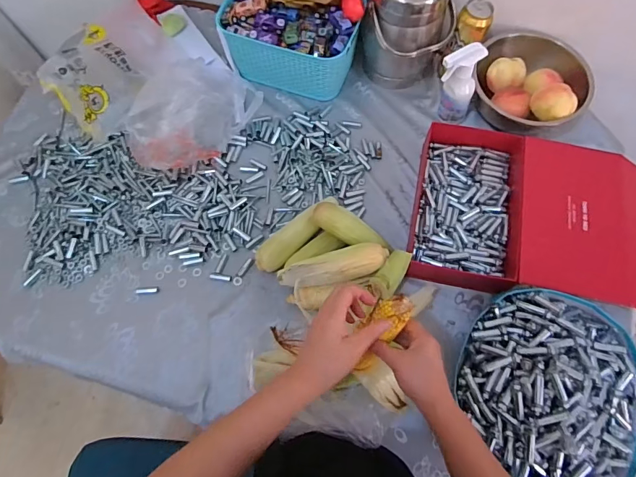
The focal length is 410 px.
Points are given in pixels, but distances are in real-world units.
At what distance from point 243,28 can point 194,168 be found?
11.81 inches

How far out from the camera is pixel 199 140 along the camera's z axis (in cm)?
80.1

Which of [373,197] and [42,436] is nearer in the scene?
[373,197]

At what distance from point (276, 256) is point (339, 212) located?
0.461 feet

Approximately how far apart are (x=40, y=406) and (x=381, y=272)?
135.7 cm

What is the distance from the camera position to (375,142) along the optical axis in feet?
2.852

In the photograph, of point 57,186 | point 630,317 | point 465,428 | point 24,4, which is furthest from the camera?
point 24,4

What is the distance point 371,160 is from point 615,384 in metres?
0.558

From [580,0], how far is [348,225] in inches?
26.59

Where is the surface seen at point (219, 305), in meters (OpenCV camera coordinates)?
(-0.181, 0.122, 0.745)

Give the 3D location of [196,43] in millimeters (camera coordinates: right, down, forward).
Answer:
(-292, -472, 981)

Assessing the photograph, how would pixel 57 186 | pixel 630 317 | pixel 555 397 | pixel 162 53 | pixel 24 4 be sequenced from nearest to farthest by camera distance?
pixel 555 397 < pixel 630 317 < pixel 57 186 < pixel 162 53 < pixel 24 4

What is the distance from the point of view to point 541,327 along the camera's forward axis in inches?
24.32

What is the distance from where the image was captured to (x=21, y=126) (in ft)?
2.842

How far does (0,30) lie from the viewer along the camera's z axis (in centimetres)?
133.9

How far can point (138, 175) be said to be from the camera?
83.4cm

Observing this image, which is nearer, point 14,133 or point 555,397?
point 555,397

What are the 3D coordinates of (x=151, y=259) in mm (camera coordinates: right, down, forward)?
(-318, 41, 775)

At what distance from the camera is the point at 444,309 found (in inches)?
29.17

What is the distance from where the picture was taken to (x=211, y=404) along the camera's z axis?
67.6 cm

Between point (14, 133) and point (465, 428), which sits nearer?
point (465, 428)

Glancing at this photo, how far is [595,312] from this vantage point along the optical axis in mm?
667

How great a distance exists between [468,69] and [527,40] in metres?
0.186
